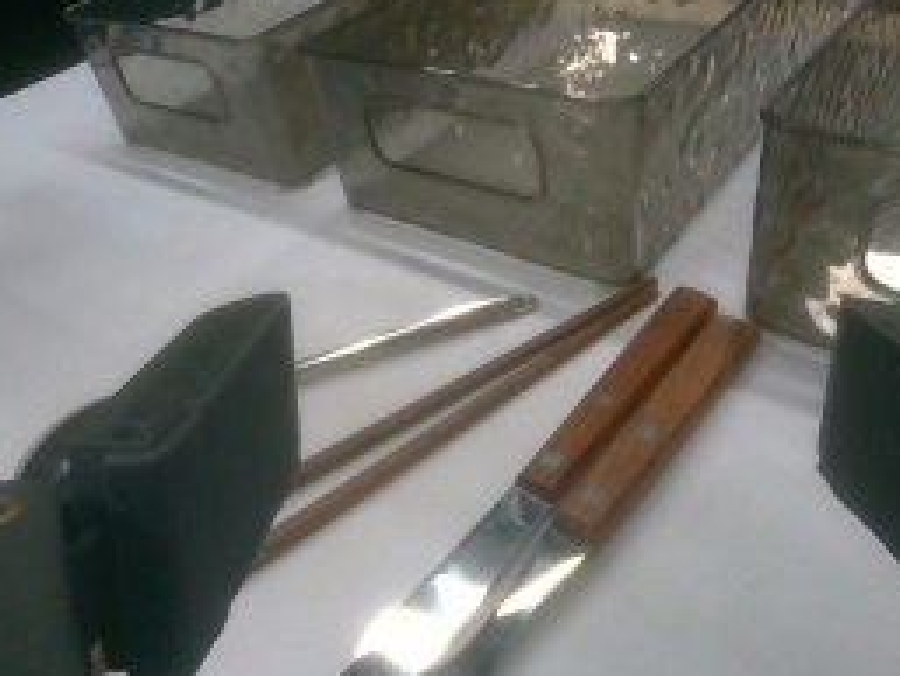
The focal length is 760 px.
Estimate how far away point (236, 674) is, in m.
0.19
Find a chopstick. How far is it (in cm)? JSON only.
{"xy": [544, 352], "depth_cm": 26.1}
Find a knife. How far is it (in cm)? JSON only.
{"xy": [642, 453], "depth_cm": 20.8}
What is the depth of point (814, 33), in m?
0.38
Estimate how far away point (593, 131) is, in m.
0.24
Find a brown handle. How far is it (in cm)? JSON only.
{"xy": [607, 492], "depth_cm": 20.0}
